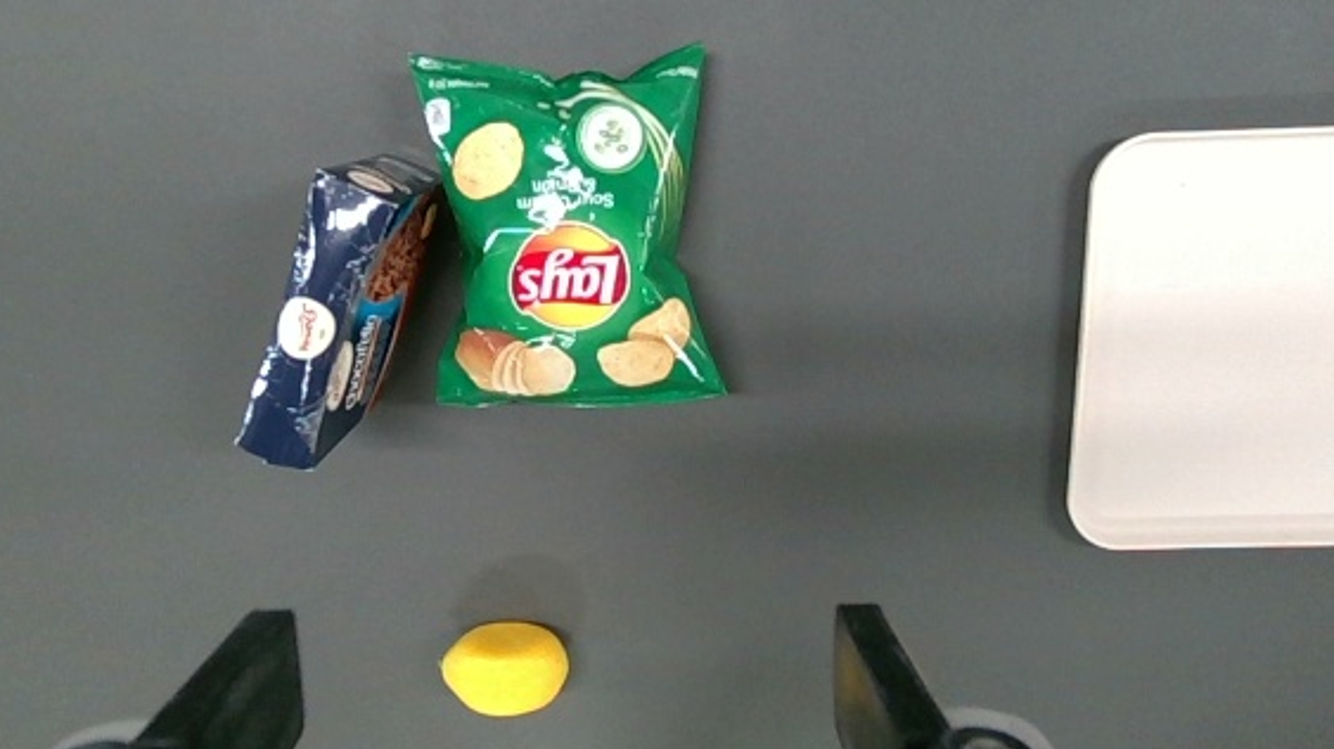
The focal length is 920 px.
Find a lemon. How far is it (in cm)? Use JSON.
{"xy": [508, 671], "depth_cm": 57.2}
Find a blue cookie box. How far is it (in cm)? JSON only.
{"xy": [344, 340], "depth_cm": 45.2}
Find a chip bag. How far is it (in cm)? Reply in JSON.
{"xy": [572, 231], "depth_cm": 48.8}
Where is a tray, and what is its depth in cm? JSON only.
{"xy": [1238, 340], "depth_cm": 55.3}
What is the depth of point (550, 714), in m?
0.623
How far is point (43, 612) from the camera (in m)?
0.604
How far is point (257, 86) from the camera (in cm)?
52.3
